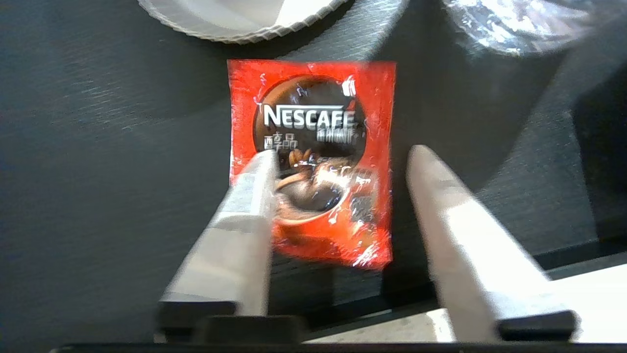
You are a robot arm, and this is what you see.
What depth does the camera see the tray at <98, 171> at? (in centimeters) 15.1
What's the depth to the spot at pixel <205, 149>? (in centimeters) 14.6
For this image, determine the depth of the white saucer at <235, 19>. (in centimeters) 13.8
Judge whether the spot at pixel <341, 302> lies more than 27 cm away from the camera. no
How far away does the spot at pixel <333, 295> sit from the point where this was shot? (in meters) 0.138
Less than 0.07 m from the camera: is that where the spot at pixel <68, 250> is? no
